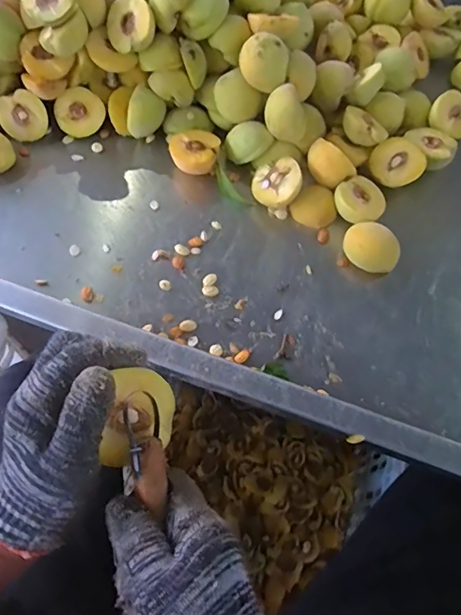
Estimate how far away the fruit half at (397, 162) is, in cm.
58.5
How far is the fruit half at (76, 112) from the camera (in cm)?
62.0
